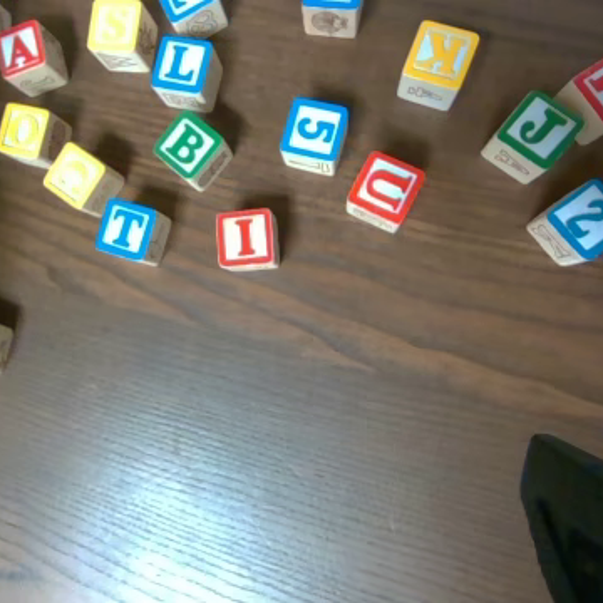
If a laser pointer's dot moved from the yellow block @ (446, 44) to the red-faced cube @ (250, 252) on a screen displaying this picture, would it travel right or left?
left
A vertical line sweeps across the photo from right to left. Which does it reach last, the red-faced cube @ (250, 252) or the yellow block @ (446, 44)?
the red-faced cube
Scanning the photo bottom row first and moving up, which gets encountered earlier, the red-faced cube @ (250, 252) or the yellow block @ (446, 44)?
the red-faced cube
